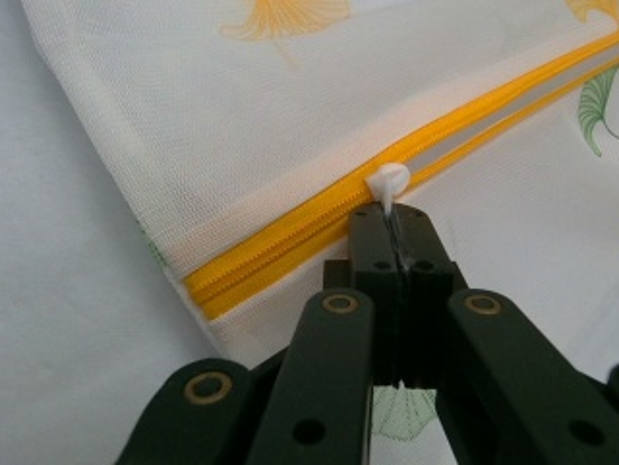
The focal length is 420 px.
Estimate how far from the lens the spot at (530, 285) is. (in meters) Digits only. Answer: 0.17
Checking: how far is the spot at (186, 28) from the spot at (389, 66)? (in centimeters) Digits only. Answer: 7
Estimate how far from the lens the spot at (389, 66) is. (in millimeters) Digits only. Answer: 149
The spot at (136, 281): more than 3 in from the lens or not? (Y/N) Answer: Y
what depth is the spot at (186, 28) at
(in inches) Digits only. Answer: 4
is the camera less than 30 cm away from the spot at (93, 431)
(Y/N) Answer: Y
